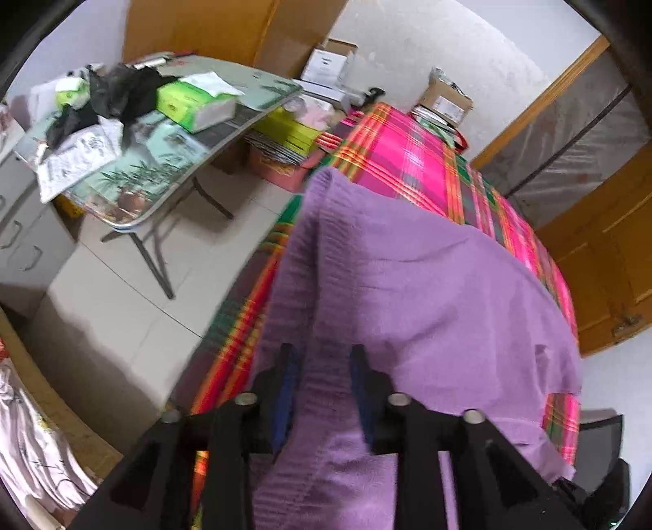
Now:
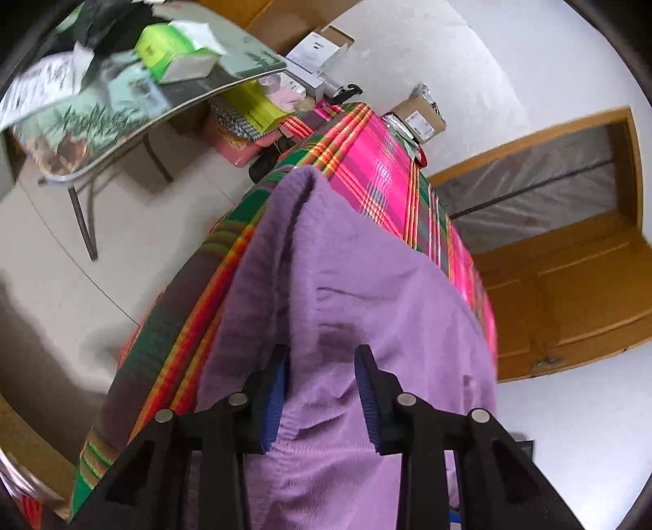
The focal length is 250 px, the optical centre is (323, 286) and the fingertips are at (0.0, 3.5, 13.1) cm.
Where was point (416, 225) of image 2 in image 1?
[459, 202]
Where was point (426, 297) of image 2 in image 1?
[482, 268]
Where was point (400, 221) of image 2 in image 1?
[441, 200]
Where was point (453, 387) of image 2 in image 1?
[525, 356]
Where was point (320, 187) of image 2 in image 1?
[338, 179]
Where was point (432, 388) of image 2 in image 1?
[500, 357]
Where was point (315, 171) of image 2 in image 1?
[332, 168]
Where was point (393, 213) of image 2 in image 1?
[432, 194]
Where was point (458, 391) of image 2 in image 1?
[531, 359]
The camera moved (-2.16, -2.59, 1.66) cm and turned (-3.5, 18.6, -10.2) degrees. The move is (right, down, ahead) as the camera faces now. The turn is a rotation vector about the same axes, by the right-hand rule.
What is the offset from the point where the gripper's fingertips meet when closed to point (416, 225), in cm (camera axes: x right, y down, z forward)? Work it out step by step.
Match in image 1: (459, 202)
Lens distortion: too large to triangulate
Estimated depth: about 31.8 cm
Right of the camera: about 12.7 cm
Down from the camera: about -8.3 cm
From the fingertips = (right, down, depth) - fingertips = (12.7, -8.3, 31.8) - (0.0, 3.5, 13.1) = (12.7, -11.8, 18.7) cm
Between the fingers? no
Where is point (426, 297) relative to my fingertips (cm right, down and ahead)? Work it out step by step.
Match in image 1: (482, 268)
Lens distortion: too large to triangulate
Estimated depth: about 25.2 cm
Right of the camera: about 11.0 cm
Down from the camera: about 1.2 cm
From the fingertips = (right, down, depth) - fingertips = (11.0, 1.2, 25.2) - (0.0, 3.5, 13.1) = (11.0, -2.3, 12.1) cm
Between the fingers? no
